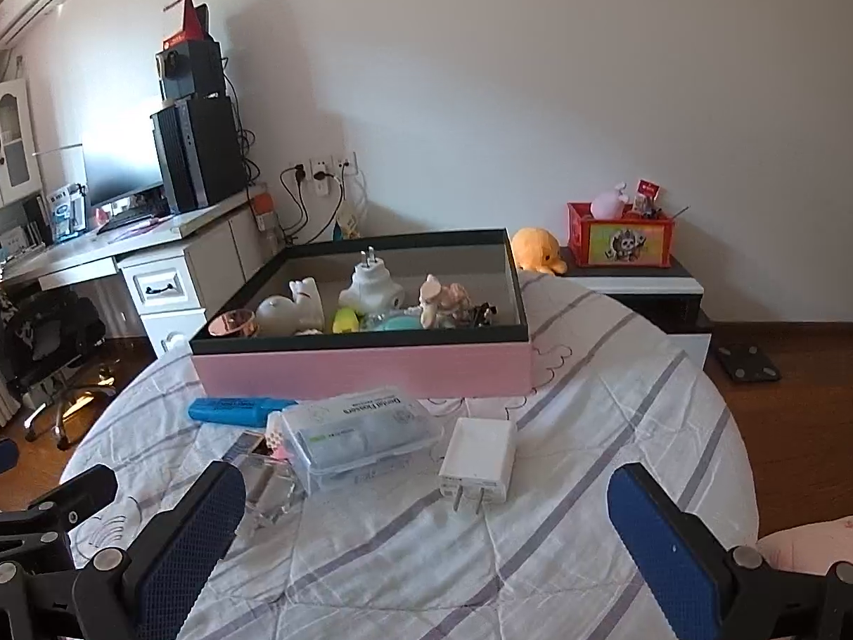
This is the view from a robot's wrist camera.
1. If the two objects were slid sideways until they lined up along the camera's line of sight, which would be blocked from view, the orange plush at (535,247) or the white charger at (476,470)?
the orange plush
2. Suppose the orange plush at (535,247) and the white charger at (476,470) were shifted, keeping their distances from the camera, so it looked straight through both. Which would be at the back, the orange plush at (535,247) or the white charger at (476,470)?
the orange plush
